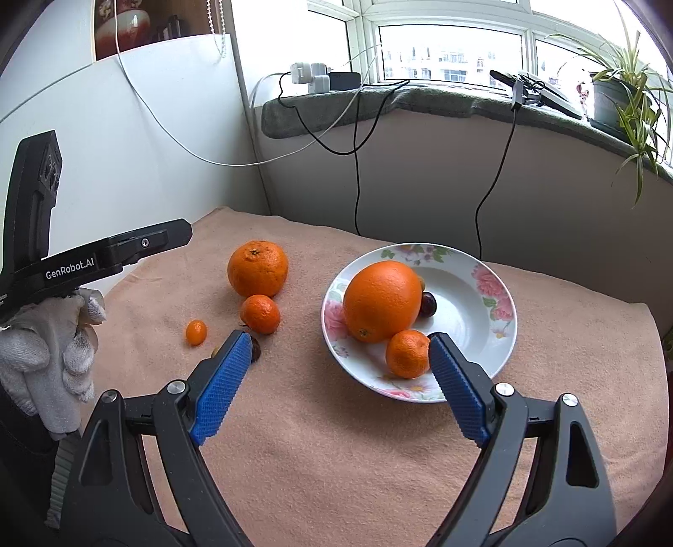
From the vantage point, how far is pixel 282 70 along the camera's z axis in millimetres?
509

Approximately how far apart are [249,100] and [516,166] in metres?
0.541

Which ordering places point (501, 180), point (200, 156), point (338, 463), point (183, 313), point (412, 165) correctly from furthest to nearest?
point (200, 156)
point (412, 165)
point (501, 180)
point (183, 313)
point (338, 463)

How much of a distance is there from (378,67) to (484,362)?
1.204 meters

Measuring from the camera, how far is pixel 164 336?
25.2 centimetres

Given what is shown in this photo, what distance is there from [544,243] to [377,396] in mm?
385

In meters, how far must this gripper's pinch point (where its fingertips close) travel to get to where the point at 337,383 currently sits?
0.096

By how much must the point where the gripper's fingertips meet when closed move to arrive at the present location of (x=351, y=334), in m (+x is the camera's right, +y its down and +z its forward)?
(0.011, 0.023, 0.088)

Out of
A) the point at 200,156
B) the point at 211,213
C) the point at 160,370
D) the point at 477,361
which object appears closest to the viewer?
the point at 477,361

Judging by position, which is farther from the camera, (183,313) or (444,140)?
(444,140)

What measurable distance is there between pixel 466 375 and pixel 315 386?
155 mm

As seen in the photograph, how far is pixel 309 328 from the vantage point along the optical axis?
0.249 metres

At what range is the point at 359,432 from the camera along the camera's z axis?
165mm

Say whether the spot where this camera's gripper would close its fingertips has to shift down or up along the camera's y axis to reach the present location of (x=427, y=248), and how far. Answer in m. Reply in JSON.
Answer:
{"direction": "up", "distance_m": 0.056}

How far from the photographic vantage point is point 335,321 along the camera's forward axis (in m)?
0.222

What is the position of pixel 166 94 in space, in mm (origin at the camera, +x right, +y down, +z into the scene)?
(-305, -305, 307)

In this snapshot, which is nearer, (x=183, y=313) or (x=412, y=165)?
(x=183, y=313)

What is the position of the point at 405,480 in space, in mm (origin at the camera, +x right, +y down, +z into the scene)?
(46, 149, 129)

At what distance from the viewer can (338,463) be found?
0.146 metres

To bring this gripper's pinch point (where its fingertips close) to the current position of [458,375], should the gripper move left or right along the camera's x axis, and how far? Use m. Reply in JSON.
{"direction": "right", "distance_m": 0.042}

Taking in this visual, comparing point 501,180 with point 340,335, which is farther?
point 501,180

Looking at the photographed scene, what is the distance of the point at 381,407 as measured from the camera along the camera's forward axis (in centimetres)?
18.0

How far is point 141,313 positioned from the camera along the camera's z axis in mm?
284

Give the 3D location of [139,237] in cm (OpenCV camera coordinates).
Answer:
(-11.8, -1.7, 12.0)

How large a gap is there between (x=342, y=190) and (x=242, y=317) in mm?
336

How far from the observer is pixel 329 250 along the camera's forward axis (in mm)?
339

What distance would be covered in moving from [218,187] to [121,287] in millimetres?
286
